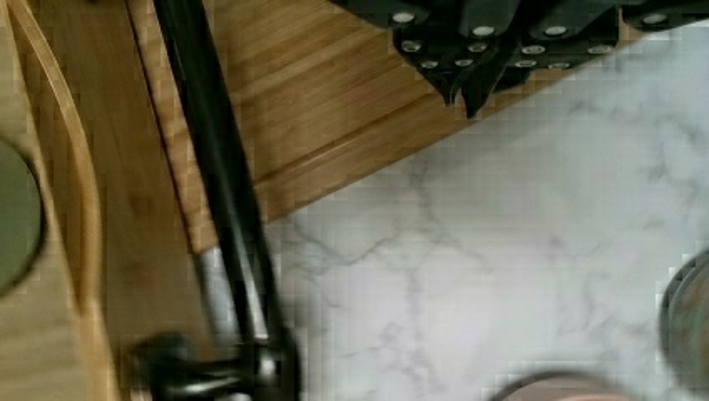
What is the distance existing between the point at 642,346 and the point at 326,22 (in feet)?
0.84

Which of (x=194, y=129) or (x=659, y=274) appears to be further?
(x=659, y=274)

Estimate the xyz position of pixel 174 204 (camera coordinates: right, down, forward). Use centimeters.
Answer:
(-10.7, 0.6, 29.6)

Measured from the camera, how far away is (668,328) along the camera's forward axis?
0.28m

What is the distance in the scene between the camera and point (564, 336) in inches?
11.55

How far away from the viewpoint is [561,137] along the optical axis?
299mm

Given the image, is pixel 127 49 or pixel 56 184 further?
pixel 127 49

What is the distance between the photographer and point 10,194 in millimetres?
292

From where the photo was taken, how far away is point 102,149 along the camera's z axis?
0.24 metres

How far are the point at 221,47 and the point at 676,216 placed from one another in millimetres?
280

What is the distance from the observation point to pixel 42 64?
218mm

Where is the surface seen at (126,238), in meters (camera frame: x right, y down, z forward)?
(-0.108, 0.020, 0.237)

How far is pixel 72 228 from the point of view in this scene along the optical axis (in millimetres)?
211

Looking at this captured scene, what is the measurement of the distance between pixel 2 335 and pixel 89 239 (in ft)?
0.53

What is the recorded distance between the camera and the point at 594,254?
0.29 metres

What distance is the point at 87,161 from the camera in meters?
0.22

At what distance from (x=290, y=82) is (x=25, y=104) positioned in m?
0.14

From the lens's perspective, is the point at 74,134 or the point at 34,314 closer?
the point at 74,134

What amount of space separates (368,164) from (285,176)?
5.0 centimetres

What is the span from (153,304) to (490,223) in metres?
0.19

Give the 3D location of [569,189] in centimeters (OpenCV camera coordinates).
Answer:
(11.9, -0.3, 29.7)
